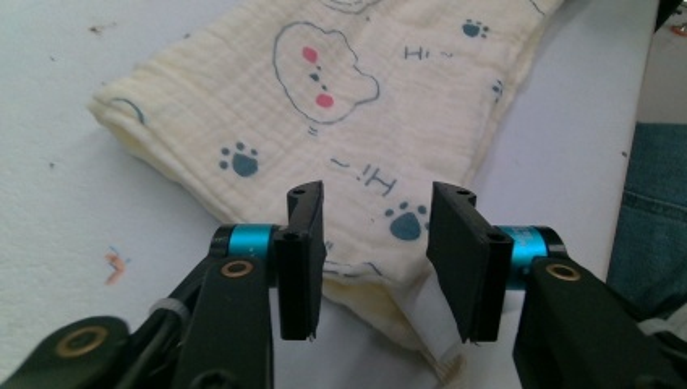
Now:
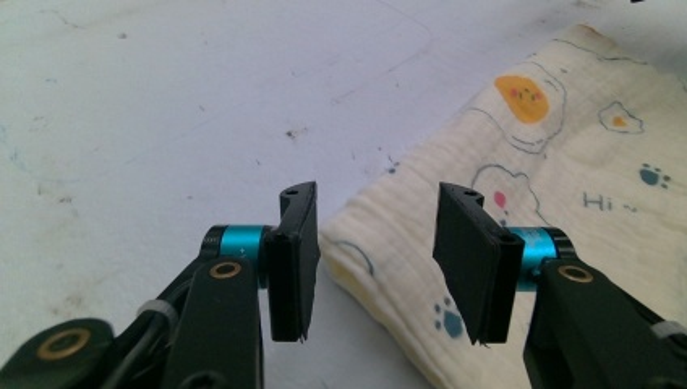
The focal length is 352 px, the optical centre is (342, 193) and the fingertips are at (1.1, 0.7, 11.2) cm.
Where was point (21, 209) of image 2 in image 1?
out of view
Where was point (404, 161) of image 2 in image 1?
[199, 24]
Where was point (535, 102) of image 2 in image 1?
out of view
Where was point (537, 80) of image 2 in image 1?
out of view
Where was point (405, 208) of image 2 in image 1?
[192, 63]
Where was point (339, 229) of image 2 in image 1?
[113, 89]
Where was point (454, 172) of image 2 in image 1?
[252, 28]
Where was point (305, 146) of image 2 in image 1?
[113, 40]
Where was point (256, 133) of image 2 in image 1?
[53, 32]
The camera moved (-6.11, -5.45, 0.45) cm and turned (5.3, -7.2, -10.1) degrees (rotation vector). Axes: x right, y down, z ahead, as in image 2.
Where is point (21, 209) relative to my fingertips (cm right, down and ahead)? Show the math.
Same point in image 1: out of view, so can't triangulate
Estimated depth ~ 15.8 cm
Right of the camera = (x - centre x) * depth / focal length = (21 - 342) * 15.8 / 352 = -14.4 cm
Down from the camera = (y - centre y) * depth / focal length = (209 - 193) * 15.8 / 352 = 0.7 cm
From the fingertips = (right, down, depth) - fingertips = (-14.4, 0.7, 15.8) - (1.1, 0.7, 11.2) = (-15.5, 0.0, 4.6) cm
If I closed now, would that point be between the fingertips? no
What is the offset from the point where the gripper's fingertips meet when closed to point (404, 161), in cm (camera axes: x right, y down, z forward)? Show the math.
Same point in image 1: (199, 24)
Lens distortion: small
Without the rotation = (199, 24) rotated by (-5.3, 7.2, 10.1) degrees = (279, 51)
Disparity in x = 279 - 404 = -125 px
Pixels from centre = 279 - 342 = -63 px
Depth = (focal length * move right - pixels from centre * move ahead) / disparity = (352 * (-6.11) - (-63) * 0.45) / (-125) = (-2150.72 - (-28.35)) / (-125) = -2122.37 / (-125) = 17.0 cm
Right of the camera = (x - centre x) * depth / focal length = (404 - 342) * 17.0 / 352 = 3.0 cm
Down from the camera = (y - centre y) * depth / focal length = (161 - 193) * 17.0 / 352 = -1.5 cm
From the fingertips = (right, down, depth) - fingertips = (3.0, -1.5, 17.0) - (1.1, 0.7, 11.2) = (1.9, -2.2, 5.8) cm
If I closed now, would that point be between the fingertips? no
